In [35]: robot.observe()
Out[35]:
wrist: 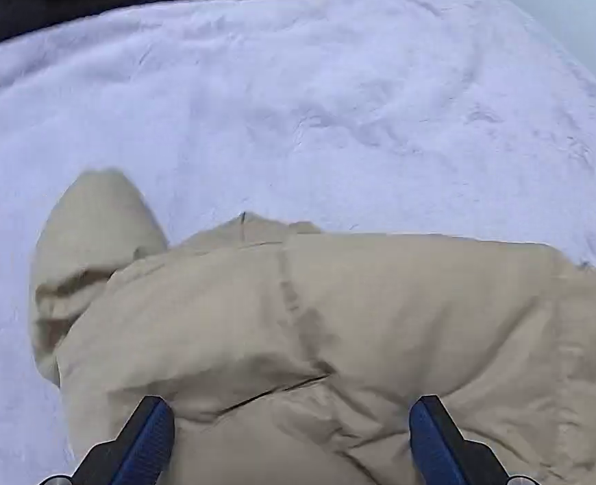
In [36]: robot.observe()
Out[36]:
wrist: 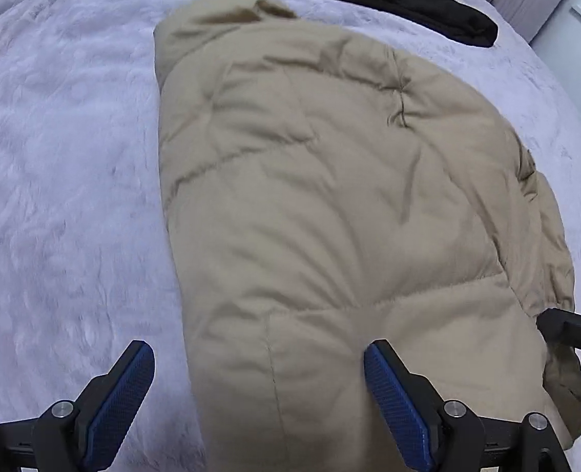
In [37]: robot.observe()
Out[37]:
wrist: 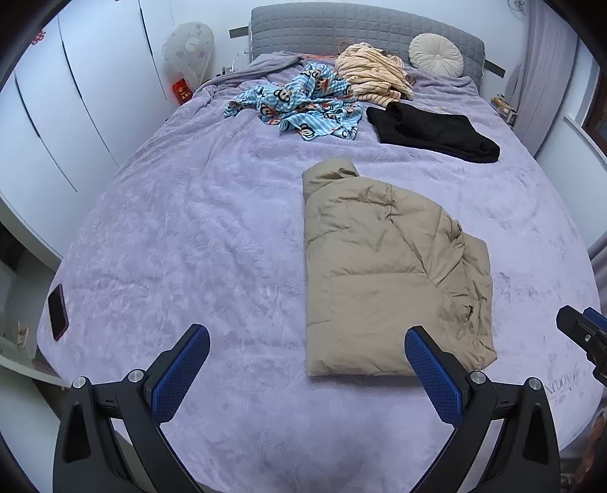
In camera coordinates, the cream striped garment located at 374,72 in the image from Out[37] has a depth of 73cm.
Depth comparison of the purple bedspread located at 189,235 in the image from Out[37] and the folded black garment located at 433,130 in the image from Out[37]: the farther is the folded black garment.
